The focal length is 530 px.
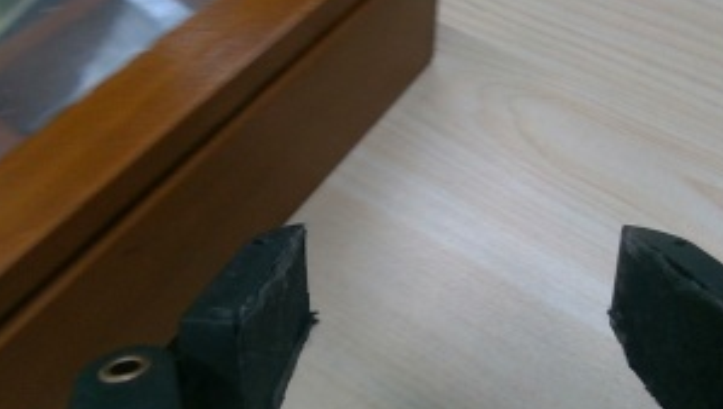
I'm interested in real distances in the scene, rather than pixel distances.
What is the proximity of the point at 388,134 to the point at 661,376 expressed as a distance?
0.434ft

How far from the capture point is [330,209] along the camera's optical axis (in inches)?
6.96

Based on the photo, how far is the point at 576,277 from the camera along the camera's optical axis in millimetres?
157

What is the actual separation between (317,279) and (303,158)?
0.037 m

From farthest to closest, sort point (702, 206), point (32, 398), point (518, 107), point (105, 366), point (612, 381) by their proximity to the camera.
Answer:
point (518, 107)
point (702, 206)
point (612, 381)
point (32, 398)
point (105, 366)

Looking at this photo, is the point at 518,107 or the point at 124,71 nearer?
the point at 124,71

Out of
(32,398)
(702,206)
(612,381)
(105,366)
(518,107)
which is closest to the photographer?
(105,366)

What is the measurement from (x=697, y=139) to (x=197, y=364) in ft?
0.619

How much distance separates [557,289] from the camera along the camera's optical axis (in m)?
0.155

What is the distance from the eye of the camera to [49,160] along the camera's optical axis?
0.111 meters

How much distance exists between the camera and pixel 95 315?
12.1 centimetres

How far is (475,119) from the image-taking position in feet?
0.636

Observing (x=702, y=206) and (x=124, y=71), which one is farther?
(x=702, y=206)

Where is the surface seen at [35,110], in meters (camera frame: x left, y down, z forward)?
(0.080, -0.023, 0.139)

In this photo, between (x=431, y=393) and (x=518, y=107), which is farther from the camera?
(x=518, y=107)

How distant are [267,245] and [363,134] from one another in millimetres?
106

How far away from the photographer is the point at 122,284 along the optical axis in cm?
12.3

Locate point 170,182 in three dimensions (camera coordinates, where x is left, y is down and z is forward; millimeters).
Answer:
(42, -5, 122)

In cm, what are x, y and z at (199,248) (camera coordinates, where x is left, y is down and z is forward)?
(4.2, 1.1, 14.1)

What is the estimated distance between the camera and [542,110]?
0.195m

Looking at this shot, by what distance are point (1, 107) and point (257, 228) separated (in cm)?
6.9

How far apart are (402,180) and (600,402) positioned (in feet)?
0.304

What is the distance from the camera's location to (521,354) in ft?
0.476
